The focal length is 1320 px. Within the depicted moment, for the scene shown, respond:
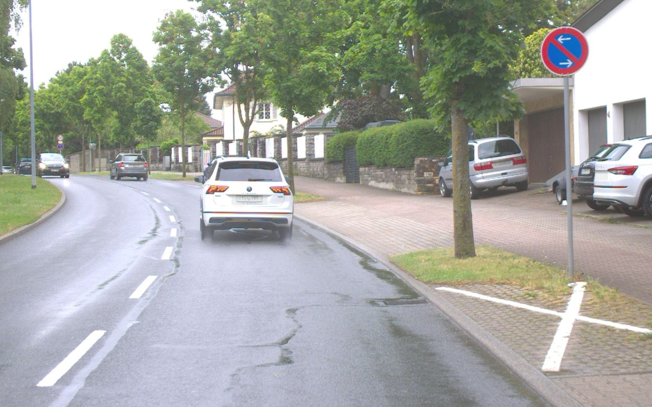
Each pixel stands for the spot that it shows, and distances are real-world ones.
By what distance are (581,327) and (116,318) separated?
14.4 feet

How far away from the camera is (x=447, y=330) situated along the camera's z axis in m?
12.3

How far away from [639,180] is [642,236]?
4412 millimetres

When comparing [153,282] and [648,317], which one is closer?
[648,317]

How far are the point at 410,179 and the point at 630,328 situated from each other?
1438 inches

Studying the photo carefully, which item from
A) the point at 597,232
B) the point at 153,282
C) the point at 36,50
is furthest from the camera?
the point at 36,50

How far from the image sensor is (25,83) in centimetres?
6777

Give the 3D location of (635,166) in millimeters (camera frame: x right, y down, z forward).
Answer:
(6090, -718, 25971)

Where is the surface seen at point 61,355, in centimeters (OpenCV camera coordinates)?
(-207, 118, 1029)

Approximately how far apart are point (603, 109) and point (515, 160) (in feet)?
10.3

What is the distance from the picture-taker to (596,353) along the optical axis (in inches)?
406

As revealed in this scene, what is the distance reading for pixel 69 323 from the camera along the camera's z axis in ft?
39.7

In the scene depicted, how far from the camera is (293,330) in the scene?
1206 cm

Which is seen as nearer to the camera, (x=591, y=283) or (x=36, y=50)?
(x=591, y=283)

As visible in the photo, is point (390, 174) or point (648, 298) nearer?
point (648, 298)

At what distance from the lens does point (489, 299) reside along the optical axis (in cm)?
1425

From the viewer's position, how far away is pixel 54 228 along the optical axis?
27761 millimetres

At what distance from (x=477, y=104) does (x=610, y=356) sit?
9.10m

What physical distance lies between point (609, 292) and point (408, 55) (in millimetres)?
45925

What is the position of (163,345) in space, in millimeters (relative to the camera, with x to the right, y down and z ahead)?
(-1353, 1176, 10930)

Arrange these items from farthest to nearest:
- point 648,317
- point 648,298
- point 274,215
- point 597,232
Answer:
point 274,215, point 597,232, point 648,298, point 648,317

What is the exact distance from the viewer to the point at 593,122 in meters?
37.3

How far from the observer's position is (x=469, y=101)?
62.2 feet
